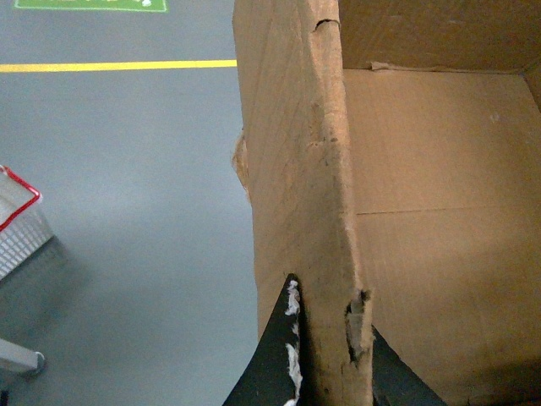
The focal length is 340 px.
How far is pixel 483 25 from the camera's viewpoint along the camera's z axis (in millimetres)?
294

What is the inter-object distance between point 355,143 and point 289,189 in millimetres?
217

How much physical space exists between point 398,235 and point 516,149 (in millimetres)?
166

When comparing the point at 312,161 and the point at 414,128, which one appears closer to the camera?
the point at 312,161

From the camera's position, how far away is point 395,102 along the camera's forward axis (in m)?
0.329

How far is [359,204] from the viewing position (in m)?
0.284

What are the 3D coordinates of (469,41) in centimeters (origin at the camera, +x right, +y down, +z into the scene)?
(17.5, -15.7, 31.3)

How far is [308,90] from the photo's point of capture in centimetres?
8.4

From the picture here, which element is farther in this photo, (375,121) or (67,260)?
(67,260)

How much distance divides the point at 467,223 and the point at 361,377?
0.923ft

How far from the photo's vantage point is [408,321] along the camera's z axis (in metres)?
0.260

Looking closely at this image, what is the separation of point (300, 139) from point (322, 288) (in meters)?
0.039

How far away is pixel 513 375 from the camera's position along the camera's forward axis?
264 mm

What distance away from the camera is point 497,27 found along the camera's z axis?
29.8 centimetres

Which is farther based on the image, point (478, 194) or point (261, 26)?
point (478, 194)

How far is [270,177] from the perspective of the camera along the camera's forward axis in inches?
5.05

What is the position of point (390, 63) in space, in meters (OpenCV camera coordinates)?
(0.110, -0.145, 0.334)

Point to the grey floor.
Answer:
(127, 169)
